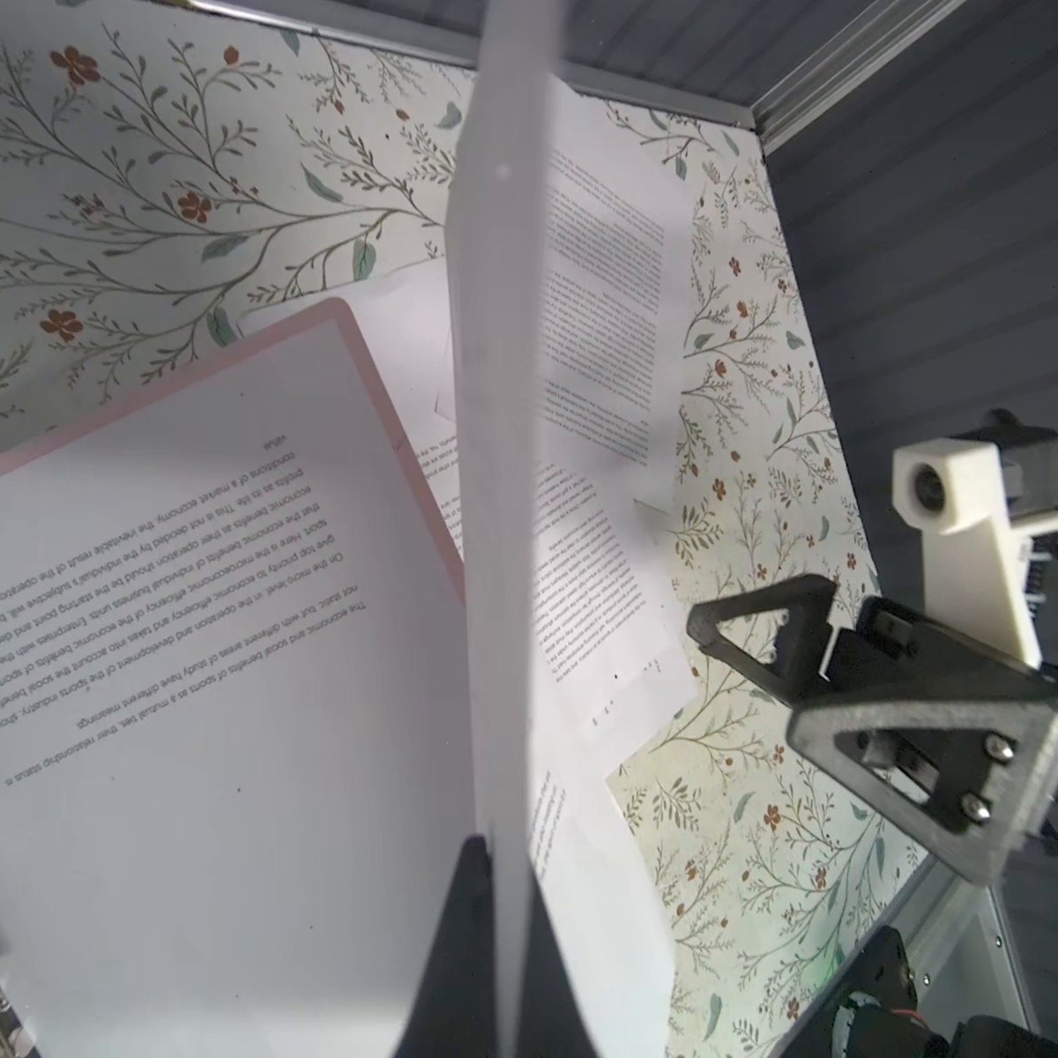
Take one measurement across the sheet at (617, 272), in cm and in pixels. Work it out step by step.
Actual span: about 28.4 cm
Opposite edges: (608, 480), (623, 137)
Span in pixels = sqrt((623 - 608)^2 + (480 - 137)^2) = 343 px
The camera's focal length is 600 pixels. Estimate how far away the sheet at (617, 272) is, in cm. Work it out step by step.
Depth = focal length * actual span / span in pixels = 600 * 28.4 / 343 = 49.7 cm
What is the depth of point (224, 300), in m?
0.31
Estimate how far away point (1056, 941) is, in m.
0.62
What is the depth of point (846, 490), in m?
0.61
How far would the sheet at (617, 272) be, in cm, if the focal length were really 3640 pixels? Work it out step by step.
Depth = focal length * actual span / span in pixels = 3640 * 28.4 / 343 = 301.4 cm
